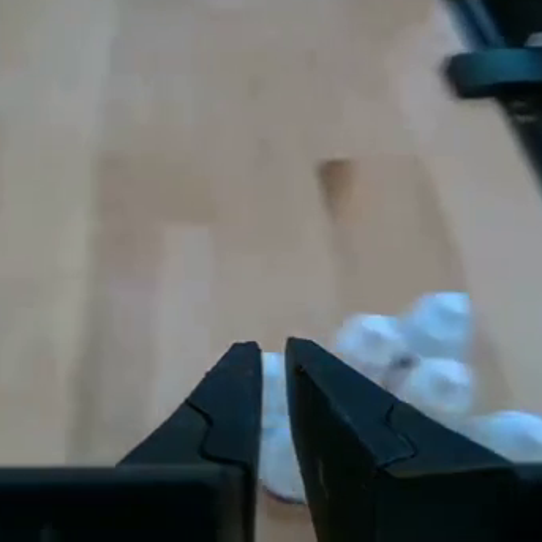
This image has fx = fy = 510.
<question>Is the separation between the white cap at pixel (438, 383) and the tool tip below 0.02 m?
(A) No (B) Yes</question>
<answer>(A)</answer>
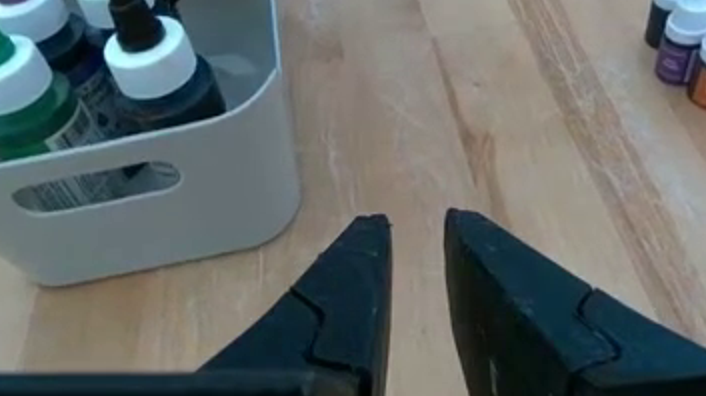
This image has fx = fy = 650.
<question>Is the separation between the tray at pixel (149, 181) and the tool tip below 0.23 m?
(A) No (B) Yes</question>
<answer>(B)</answer>
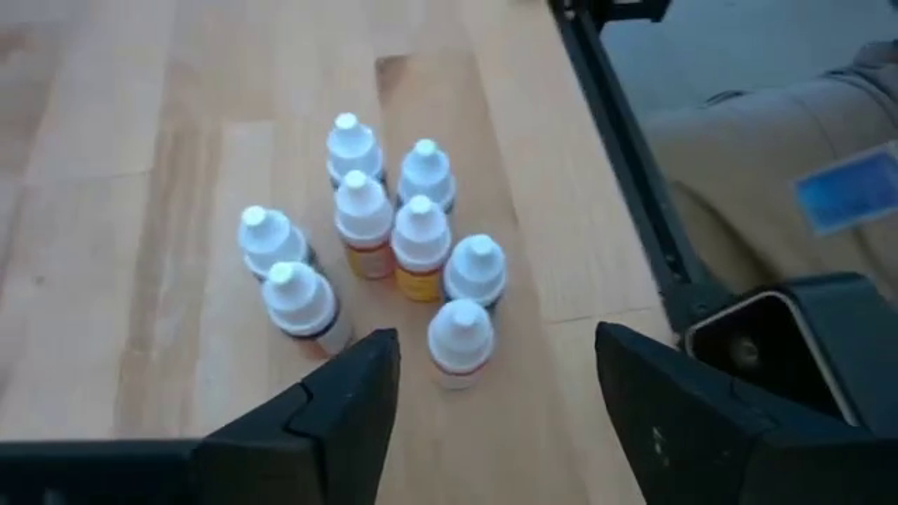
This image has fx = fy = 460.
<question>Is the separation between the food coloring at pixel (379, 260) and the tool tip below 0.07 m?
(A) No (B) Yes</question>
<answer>(B)</answer>
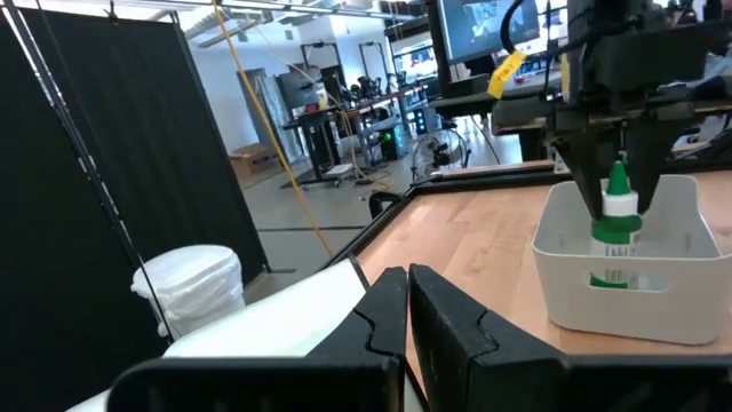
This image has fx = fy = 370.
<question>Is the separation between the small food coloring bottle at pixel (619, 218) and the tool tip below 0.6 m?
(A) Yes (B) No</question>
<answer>(A)</answer>
